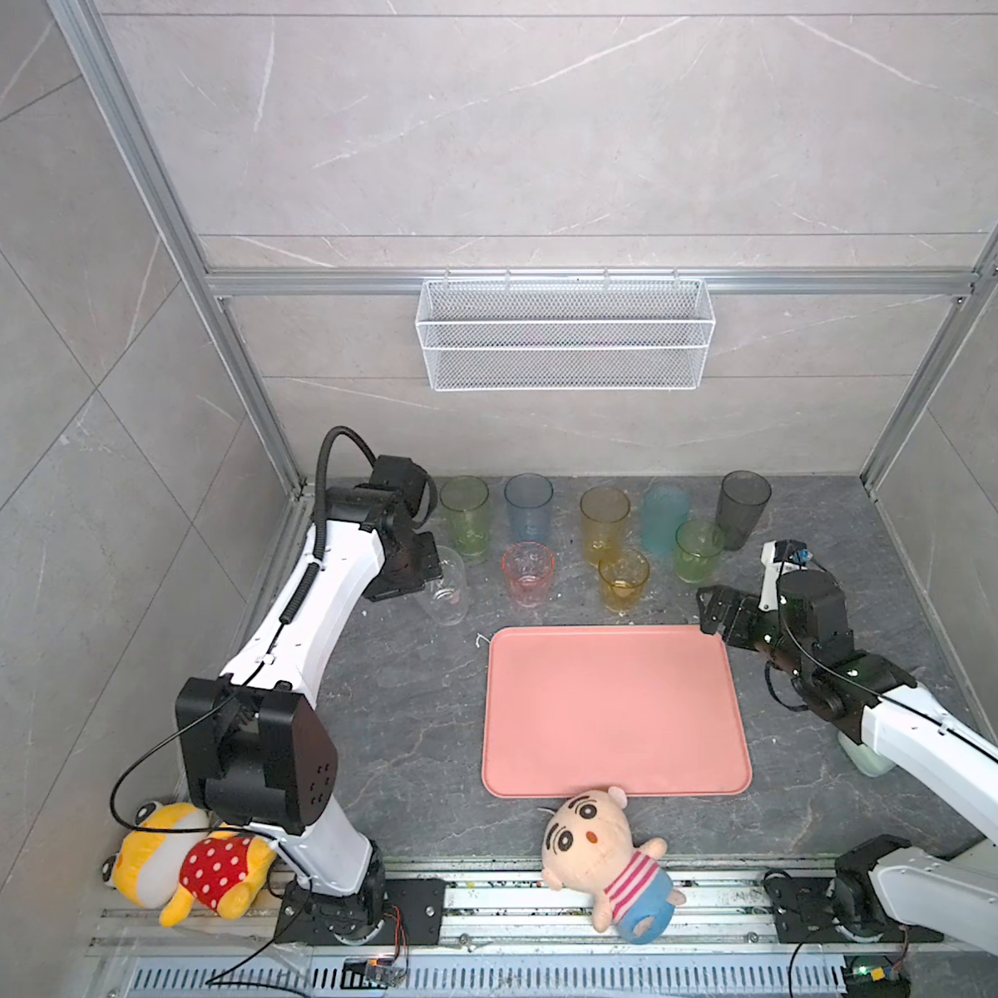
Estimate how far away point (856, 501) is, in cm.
120.4
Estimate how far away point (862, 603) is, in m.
1.051
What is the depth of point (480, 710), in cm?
91.7
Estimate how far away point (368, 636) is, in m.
1.009
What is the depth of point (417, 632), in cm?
101.2
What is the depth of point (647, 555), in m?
1.113
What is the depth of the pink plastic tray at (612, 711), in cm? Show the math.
True span: about 39.1 cm
Opposite edges: (482, 711), (741, 711)
Apparent span = 741 - 482 = 259 px
Focal length: about 610 px
Distance from the camera = focal length * true span / apparent span = 610 * 39.1 / 259 = 92.1 cm
